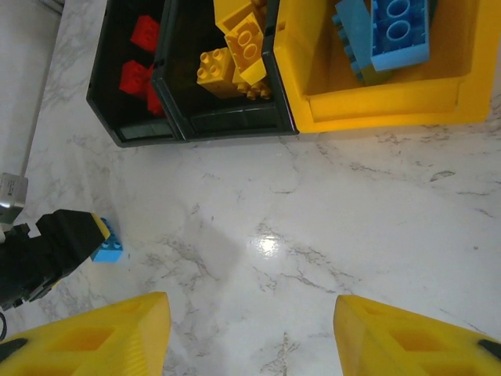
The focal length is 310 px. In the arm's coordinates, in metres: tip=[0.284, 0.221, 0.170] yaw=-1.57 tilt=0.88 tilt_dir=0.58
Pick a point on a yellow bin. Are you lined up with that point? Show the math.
Yellow bin: at (383, 110)
Going straight down, the gripper lands at: (373, 290)
Offset right in the picture ≈ 0.026 m
Offset up in the picture ≈ 0.116 m
Picture right, in the arm's axes = (cos(yaw), sin(yaw)) = (cos(-1.57), sin(-1.57)) = (0.001, -1.000)
Picture up, in the arm's axes = (-sin(yaw), cos(yaw)) = (1.000, 0.001)
Move = offset right × picture right + offset up × picture up = 0.026 × (0.001, -1.000) + 0.116 × (1.000, 0.001) = (0.116, -0.026) m
Target = tip + move = (0.284, 0.221) + (0.116, -0.026) = (0.400, 0.195) m
Distance to move = √(0.116² + (-0.026)²) = 0.119 m
Lined up (within 0.02 m)? 0.119 ≥ 0.02, so no
